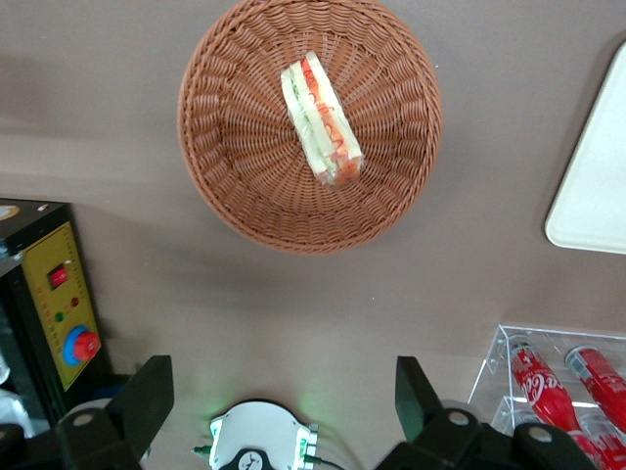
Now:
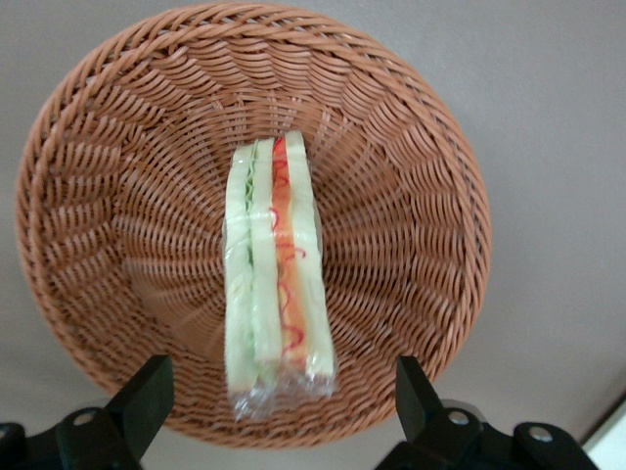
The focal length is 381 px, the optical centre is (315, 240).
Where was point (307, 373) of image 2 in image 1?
[349, 157]
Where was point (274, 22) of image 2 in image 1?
out of view
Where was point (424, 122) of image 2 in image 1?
[377, 20]
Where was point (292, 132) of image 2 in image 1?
[309, 52]
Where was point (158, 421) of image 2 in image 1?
on the gripper
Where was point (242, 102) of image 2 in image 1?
[276, 45]
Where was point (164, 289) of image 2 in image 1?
[262, 173]
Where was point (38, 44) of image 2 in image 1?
[159, 51]
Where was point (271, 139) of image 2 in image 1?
[298, 61]
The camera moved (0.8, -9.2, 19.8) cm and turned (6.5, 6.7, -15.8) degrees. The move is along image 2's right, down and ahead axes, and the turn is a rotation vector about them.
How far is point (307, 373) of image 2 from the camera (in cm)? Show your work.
Same point in image 1: (349, 157)
Lens distortion: small
With the camera's turn undone = (349, 157) rotated by (-6.5, -6.7, 15.8) degrees = (320, 207)
Parallax in y = 207 - 373 = -166 px
Pixels from centre = 207 - 240 = -33 px
Depth = (focal length × move down - pixels from centre × move ahead) / parallax = (381 × (-9.2) - (-33) × 19.8) / (-166) = (-3505.2 - (-653.4)) / (-166) = -2851.8 / (-166) = 17.2 cm
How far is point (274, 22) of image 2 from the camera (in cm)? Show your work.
Same point in image 1: out of view, so can't triangulate
Estimated depth ≈ 19.7 cm
